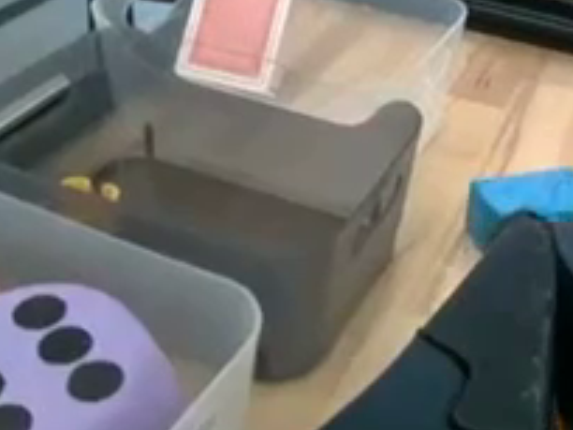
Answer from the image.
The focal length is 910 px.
(1) The surface at [338, 147] and the surface at [467, 37]: how much farther off is the second one? Measure in millimetres. Tell me briefly.
Solution: It's 210 millimeters deeper.
(2) Does the surface at [355, 164] appear deeper in the image than the surface at [136, 333]? (yes/no)
Solution: Yes.
(3) What is the depth value of the surface at [383, 338]? Measure in millimetres. Tell me briefly.
Solution: Depth: 446 millimeters.
(4) Do you think the surface at [49, 240] or the surface at [464, 394] is closer to the camera? Tell me briefly.
Solution: The surface at [464, 394] is closer.
(5) how far apart the surface at [383, 338] and the surface at [464, 394]
Measure in millimetres. Tell me briefly.
Solution: I'd say 386 millimeters.
